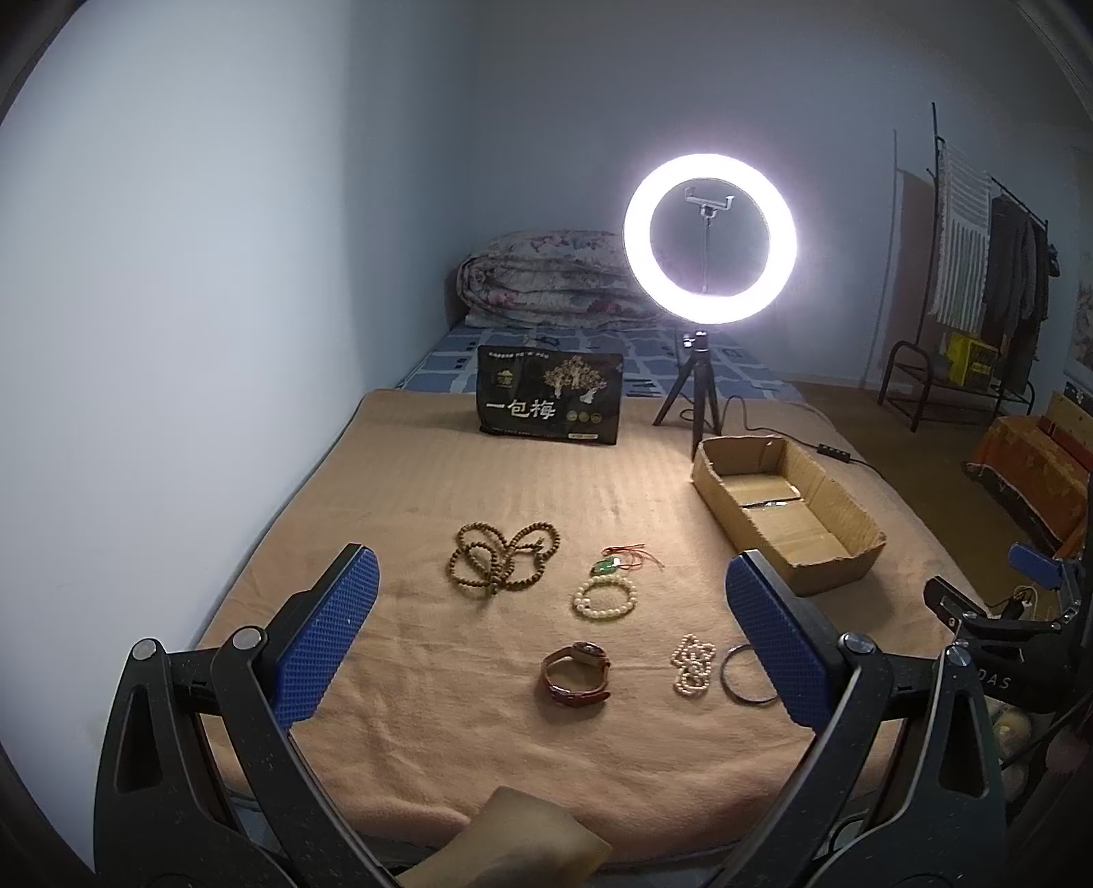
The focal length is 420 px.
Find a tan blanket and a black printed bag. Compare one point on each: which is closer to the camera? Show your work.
Tan blanket: pixel (424, 505), depth: about 52.0 cm
Black printed bag: pixel (548, 403), depth: about 66.9 cm
Compare the depths: 52.0 < 66.9
Closer to the camera: tan blanket
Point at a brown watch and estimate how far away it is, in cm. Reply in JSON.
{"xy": [576, 673], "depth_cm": 32.2}
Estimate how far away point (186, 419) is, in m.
0.316
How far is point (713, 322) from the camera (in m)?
0.595
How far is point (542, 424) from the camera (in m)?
0.680
